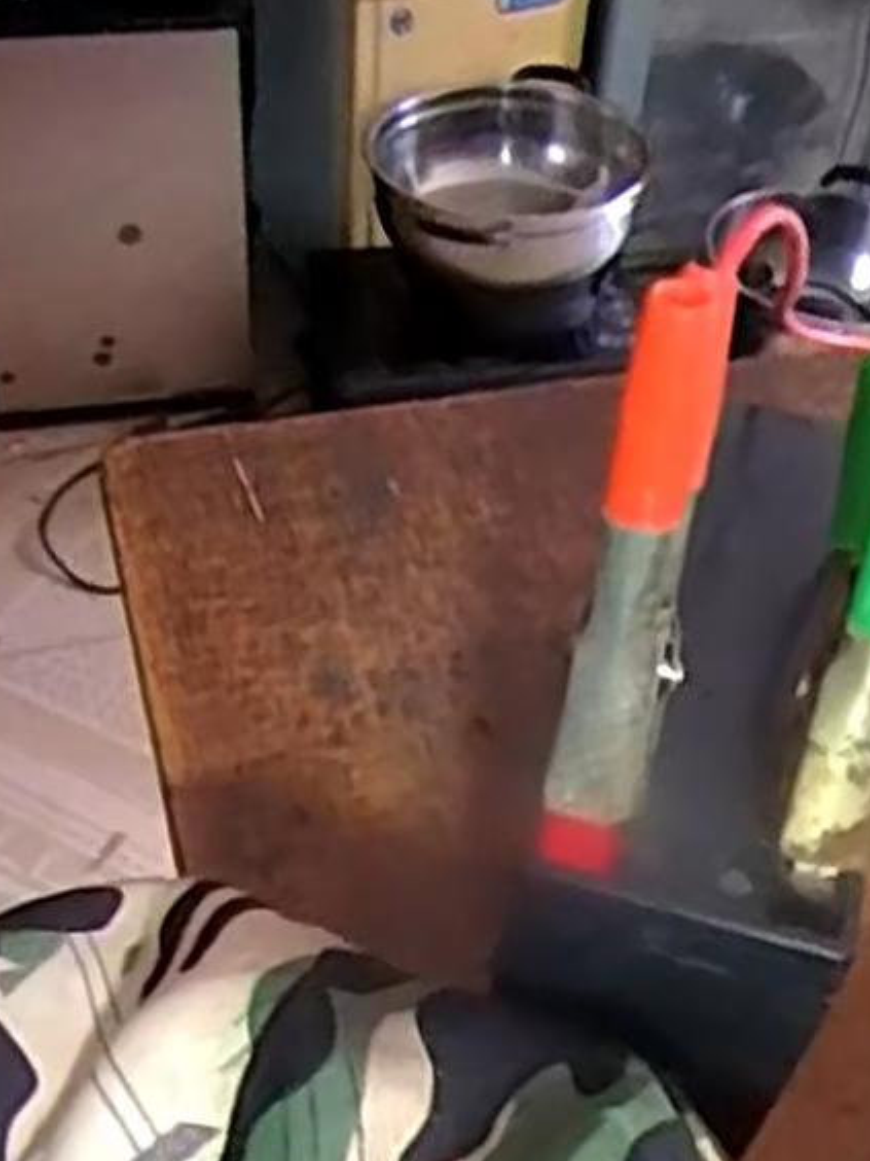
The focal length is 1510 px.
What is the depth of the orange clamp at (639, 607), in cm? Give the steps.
Edges: (705, 266), (581, 871)
Real size ≈ 10.4 cm
Size in the image = √((705 − 581)² + (871 − 266)²) = 618 px
Depth = focal length × real size ÷ size in the image = 1510 × 10.4 ÷ 618 = 25.4 cm
